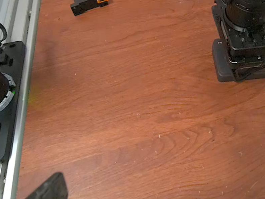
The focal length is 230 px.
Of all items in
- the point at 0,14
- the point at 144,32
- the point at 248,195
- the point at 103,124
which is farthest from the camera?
the point at 0,14

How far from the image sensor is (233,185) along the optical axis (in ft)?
0.979

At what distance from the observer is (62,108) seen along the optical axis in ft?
1.296

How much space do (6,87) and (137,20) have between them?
0.237m

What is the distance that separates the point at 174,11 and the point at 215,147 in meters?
0.265

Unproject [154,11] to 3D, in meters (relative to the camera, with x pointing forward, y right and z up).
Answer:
(0.450, 0.045, 0.170)

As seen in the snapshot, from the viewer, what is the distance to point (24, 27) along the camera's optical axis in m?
0.485

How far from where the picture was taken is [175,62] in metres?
0.392

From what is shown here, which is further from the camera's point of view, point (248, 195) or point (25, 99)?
point (25, 99)

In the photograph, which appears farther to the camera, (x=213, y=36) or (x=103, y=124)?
(x=213, y=36)

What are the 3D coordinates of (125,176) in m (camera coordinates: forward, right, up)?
(0.334, -0.005, -0.092)

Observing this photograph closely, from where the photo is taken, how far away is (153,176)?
12.83 inches

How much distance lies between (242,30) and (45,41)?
0.361m

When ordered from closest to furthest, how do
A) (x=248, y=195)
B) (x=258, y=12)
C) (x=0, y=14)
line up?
(x=258, y=12) < (x=248, y=195) < (x=0, y=14)

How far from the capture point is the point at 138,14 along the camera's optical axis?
0.455 meters

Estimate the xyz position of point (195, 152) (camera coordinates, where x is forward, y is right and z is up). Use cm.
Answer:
(32.5, 9.0, -6.8)

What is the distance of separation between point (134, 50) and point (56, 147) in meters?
0.186

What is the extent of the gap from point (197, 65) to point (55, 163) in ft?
0.825

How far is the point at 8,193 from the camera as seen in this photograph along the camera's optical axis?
35.5cm

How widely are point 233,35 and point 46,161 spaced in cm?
30.0

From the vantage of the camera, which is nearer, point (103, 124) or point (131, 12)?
point (103, 124)

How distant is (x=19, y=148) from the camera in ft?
1.248

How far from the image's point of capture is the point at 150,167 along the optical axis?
331mm
